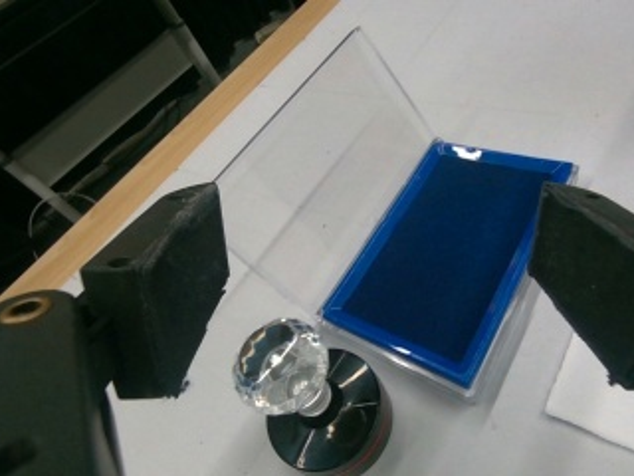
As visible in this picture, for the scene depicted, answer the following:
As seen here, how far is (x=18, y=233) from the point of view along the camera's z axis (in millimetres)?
1491

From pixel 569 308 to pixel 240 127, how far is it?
0.352 meters

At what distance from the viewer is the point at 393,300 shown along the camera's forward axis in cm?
21.1

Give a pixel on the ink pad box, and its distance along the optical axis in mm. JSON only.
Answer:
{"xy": [450, 272], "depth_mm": 207}

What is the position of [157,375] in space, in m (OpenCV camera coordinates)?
(-0.028, 0.024, 0.078)

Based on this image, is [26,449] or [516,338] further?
[516,338]

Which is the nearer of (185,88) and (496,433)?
(496,433)

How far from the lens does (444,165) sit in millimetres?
251

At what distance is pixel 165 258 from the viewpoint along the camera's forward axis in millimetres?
80

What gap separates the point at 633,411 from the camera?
0.155 meters

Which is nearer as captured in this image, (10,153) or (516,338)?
(516,338)

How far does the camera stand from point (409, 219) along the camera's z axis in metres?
0.236

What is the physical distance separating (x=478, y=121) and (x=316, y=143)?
0.411 feet

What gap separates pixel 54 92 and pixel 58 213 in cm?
39.4

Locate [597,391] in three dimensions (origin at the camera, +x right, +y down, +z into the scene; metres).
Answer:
(0.113, 0.062, 0.163)

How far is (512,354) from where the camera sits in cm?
18.6

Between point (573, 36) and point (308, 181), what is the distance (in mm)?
237

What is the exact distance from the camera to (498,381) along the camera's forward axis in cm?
18.1

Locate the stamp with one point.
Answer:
(319,391)
